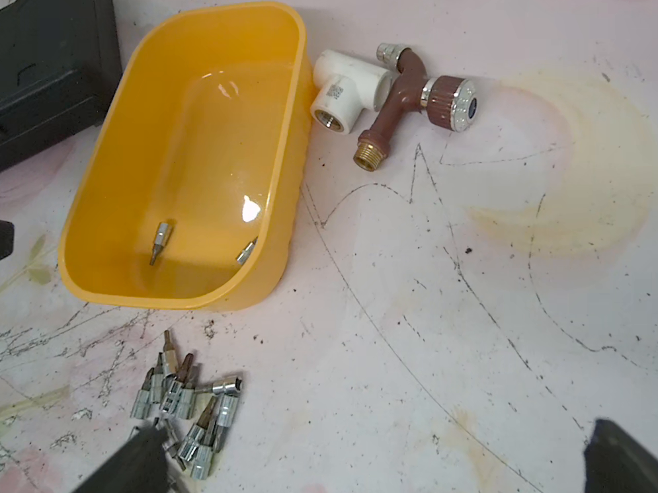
- the white pipe fitting separation from fingertips: 30 centimeters
- the shallow yellow plastic storage box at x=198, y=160 separation from fingertips: 36 centimeters
